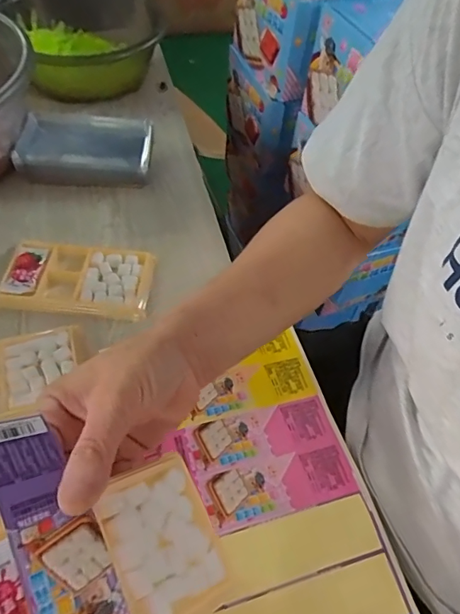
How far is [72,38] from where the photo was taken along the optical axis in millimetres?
668

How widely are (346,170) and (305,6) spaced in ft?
1.150

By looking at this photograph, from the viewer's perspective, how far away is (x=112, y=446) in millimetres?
218

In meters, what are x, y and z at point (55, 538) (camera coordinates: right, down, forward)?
(-0.075, 0.099, 0.197)

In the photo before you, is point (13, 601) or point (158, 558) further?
point (158, 558)

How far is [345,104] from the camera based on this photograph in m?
0.324

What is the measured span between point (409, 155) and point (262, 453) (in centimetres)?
23.4

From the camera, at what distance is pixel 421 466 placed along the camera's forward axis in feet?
1.008

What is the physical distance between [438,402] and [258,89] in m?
0.574

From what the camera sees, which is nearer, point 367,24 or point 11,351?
point 11,351

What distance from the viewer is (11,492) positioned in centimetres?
20.1

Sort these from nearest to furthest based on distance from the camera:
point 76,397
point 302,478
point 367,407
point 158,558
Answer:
point 158,558 < point 76,397 < point 302,478 < point 367,407

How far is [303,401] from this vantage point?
378 millimetres

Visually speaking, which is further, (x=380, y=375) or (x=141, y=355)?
(x=380, y=375)

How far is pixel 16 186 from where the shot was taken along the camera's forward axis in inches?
19.59

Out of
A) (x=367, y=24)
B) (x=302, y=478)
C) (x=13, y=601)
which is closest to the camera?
(x=13, y=601)

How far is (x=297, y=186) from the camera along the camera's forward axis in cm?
67.4

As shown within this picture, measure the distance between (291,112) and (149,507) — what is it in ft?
1.967

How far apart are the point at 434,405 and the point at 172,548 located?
165 mm

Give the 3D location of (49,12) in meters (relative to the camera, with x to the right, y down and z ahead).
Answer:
(-0.270, -0.441, 0.674)

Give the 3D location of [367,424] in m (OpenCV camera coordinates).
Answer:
(0.112, 0.095, 0.369)

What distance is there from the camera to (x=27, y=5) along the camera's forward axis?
637 mm

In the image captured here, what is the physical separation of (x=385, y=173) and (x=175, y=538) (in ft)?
0.840
